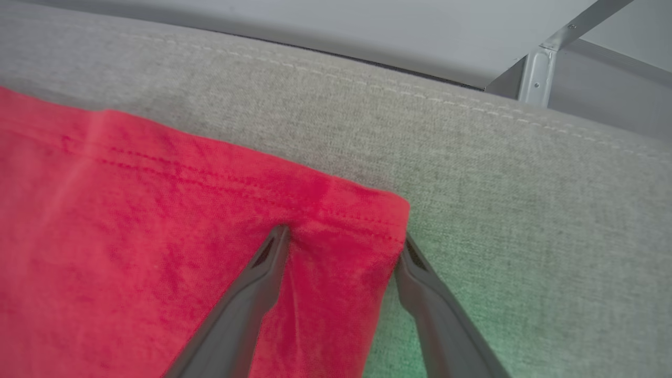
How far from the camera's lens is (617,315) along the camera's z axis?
0.110 m

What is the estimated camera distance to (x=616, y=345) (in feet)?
0.357

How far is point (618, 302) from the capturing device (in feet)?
0.360
